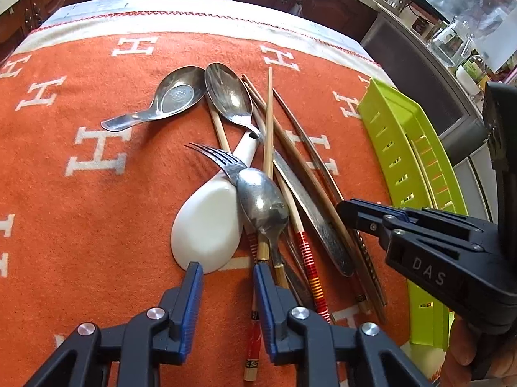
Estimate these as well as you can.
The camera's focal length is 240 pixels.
Does the green tray located at 417,170 come after or before the image centre in a left-to-right scan? after
Sliding the green tray located at 417,170 straight sideways out of the frame, which way is the shorter trip, left or right? right
